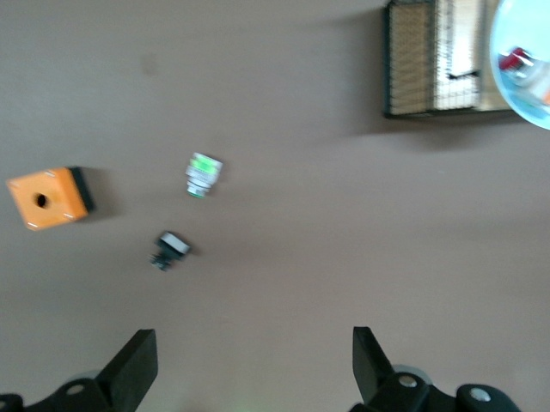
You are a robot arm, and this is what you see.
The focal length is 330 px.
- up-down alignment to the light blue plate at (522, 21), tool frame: up by 9.2 in
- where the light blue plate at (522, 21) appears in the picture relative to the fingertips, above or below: above
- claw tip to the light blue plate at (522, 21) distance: 15.4 in
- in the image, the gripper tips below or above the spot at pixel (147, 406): above
